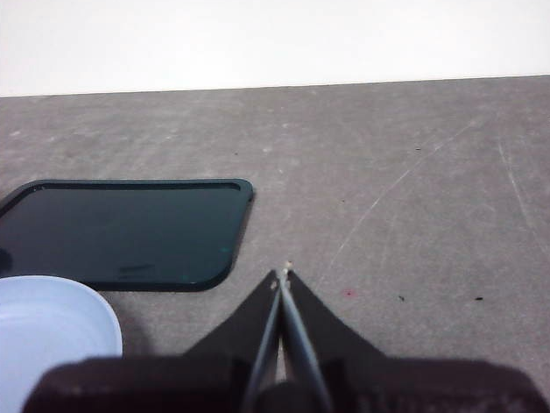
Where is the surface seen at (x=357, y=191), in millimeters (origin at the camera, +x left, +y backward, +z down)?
(-86, -410, -16)

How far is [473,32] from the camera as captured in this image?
0.660m

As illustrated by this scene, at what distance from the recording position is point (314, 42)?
2.273ft

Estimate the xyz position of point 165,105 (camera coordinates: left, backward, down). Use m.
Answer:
(0.192, -0.694, -0.176)

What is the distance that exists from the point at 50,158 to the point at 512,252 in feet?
1.790

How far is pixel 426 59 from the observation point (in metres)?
0.689

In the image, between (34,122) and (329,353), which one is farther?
(34,122)

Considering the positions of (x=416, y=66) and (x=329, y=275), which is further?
(x=416, y=66)

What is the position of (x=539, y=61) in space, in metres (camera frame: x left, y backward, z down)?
(-0.455, -0.673, -0.249)

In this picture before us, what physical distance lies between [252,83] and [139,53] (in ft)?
0.699

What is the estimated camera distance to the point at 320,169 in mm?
455

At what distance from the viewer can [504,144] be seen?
47.3cm

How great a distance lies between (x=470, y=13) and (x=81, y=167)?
64.2 cm

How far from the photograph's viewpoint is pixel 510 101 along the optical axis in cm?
59.0

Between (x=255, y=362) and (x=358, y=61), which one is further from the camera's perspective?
(x=358, y=61)

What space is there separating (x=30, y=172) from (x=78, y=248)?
0.215 metres

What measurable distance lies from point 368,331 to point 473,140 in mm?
332

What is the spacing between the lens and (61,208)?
407 millimetres

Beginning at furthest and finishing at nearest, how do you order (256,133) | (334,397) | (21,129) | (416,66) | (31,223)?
(416,66) > (21,129) > (256,133) > (31,223) > (334,397)

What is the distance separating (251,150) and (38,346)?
1.053ft

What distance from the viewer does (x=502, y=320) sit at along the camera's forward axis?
0.860 ft

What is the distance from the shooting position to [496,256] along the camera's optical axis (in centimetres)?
31.2

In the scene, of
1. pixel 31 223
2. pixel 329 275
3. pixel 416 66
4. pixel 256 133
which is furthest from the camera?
pixel 416 66
